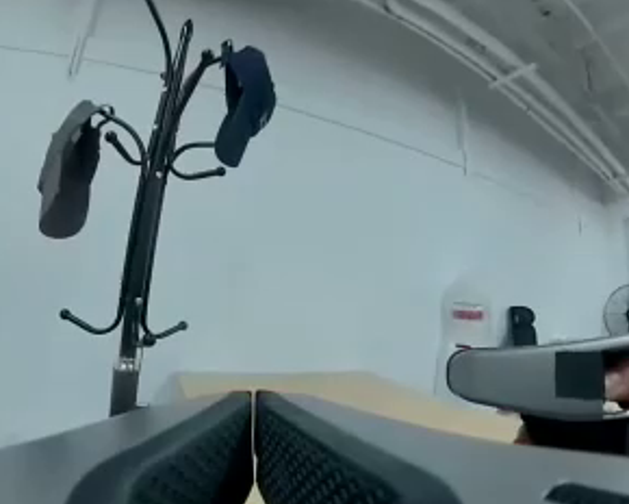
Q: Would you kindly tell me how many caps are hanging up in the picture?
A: Two caps
Q: In terms of depth, which comes first from the camera: point column 9, row 77 or point column 228, row 11? Tell me briefly.
A: Point column 9, row 77 is in front.
Q: Give me the depth of point column 432, row 287. Tell me briefly.
A: Somewhere near 7.3 ft.
Q: Which one is farther, camera-wise: the coat stand located at column 142, row 227 or point column 20, row 1? Tell me briefly.
A: Farther: point column 20, row 1
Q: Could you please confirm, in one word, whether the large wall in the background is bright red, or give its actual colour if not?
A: White
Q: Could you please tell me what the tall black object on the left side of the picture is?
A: It is a coat stand.
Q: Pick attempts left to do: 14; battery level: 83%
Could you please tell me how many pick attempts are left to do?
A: There are 14 pick attempts left to do.
